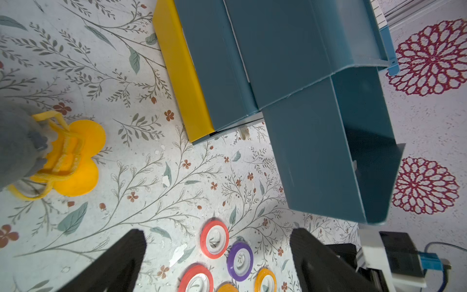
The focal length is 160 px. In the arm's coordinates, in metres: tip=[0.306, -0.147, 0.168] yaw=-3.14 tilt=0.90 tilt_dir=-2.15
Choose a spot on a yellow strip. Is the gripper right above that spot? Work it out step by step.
Yellow strip: at (166, 20)
Spot straight below the gripper: (154, 209)
Offset right in the image ≈ -0.020 m, after correcting for the viewing angle (in raw pixels, the point is right of the landing spot)
Offset up in the image ≈ 0.241 m
Image right, in the arm's axes = (cos(yaw), sin(yaw)) = (cos(-3.14), sin(-3.14)) = (-1.000, -0.002)
Image up, in the arm's axes = (-sin(yaw), cos(yaw)) = (0.002, -1.000)
Move = offset right · image right + offset up · image up = -0.020 · (-1.000, -0.002) + 0.241 · (0.002, -1.000) = (0.020, -0.241) m
New position = tip + move = (0.306, -0.147) + (0.020, -0.241) = (0.326, -0.388) m
Distance to move = √(0.020² + (-0.241)²) = 0.242 m
Lined up (within 0.02 m)? 0.242 ≥ 0.02, so no
